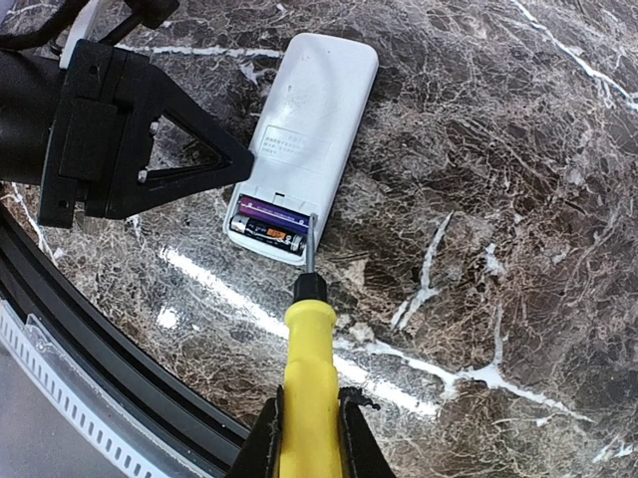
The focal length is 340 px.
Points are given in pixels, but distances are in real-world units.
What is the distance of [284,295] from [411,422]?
11.1 cm

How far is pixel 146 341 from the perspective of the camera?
213 mm

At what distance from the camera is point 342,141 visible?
17.4cm

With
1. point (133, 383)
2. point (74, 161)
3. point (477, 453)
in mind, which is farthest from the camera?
point (133, 383)

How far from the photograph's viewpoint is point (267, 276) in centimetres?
19.8

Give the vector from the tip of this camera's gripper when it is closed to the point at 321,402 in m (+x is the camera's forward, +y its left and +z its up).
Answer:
(-0.006, -0.003, 0.007)

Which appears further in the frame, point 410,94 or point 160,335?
point 160,335

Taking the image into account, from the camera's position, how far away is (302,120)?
0.177 meters

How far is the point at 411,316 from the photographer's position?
18.3 cm

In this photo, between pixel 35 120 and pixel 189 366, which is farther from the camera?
pixel 189 366

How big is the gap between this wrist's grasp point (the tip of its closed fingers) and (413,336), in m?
0.106

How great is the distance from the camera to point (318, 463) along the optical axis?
6.5cm

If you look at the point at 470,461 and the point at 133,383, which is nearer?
the point at 470,461

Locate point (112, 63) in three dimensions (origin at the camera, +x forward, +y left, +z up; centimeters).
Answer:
(9.2, 6.7, 6.0)

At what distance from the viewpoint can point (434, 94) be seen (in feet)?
0.597

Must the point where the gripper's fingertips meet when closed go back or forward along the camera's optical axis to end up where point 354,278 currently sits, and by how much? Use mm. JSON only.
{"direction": "forward", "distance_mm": 95}

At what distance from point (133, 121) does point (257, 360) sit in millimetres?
150

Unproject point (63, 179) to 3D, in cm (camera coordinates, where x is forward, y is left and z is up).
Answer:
(9.1, 8.1, 2.0)

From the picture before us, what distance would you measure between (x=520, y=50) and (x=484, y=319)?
174 millimetres

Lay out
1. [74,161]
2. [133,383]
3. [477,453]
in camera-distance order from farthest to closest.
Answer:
[133,383] → [477,453] → [74,161]

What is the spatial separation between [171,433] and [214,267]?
13.3cm

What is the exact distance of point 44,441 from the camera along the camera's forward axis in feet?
0.774

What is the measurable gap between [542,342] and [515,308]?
3.1 cm

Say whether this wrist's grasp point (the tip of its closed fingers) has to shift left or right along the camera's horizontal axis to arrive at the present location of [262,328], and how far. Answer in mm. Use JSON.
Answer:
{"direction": "left", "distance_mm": 28}

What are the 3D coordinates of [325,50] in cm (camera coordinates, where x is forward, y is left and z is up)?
(17.5, -0.9, 10.8)

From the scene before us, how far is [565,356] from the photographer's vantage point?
0.164 m
